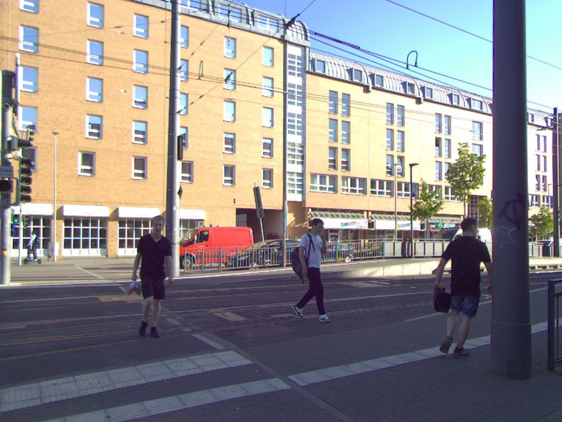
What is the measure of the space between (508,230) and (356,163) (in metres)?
41.8

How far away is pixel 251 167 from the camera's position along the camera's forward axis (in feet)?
130

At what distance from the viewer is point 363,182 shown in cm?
4622

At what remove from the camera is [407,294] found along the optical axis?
33.7 ft

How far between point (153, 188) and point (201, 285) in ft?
80.4

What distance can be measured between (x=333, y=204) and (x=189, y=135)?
16.0 m

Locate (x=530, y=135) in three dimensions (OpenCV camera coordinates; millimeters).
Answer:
(35513, -10281, 61762)

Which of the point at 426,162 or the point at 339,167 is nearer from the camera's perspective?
the point at 339,167

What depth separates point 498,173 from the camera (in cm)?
453

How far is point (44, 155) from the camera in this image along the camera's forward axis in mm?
31231

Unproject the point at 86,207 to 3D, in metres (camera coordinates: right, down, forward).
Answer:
(-14.58, -0.21, 32.13)

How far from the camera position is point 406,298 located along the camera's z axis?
974 centimetres

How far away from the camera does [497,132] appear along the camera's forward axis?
14.9ft

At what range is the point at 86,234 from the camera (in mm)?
38262

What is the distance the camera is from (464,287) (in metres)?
4.93

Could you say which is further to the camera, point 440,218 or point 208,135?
point 440,218

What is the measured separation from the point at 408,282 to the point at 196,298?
6890 mm

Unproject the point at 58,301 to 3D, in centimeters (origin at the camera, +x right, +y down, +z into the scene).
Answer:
(-481, 187, 919)

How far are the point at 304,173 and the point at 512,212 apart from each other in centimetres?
3800

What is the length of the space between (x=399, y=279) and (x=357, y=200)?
104ft

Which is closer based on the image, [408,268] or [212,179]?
[408,268]

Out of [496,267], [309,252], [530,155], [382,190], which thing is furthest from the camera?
[530,155]

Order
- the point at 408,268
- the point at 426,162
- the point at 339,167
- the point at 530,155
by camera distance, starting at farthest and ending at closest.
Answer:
1. the point at 530,155
2. the point at 426,162
3. the point at 339,167
4. the point at 408,268
